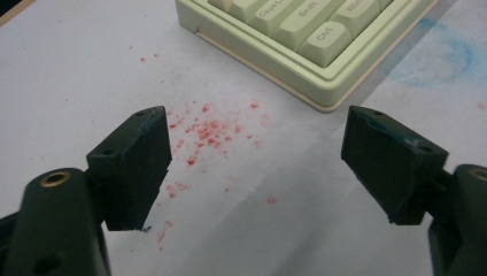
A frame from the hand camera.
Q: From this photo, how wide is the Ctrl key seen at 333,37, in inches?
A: About 0.9 inches.
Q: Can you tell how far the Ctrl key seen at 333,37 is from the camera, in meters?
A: About 0.122 meters from the camera.
